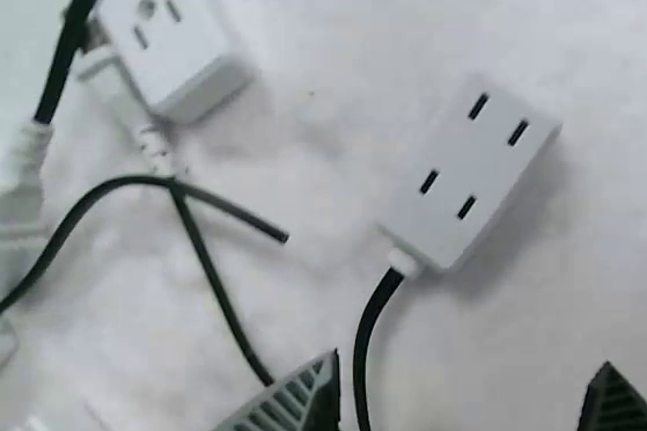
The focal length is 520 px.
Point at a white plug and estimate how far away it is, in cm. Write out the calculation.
Position in the image: (174, 41)
Edges: (127, 71), (221, 16)
Size in pixels = sqrt((221 - 127)**2 + (71 - 16)**2) = 109 px
True size ~ 2.8 cm
Distance from the camera = focal length * true size / size in pixels = 520 * 2.8 / 109 = 13.4 cm
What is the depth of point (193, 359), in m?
0.169
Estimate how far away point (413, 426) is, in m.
0.162
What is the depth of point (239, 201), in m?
0.155
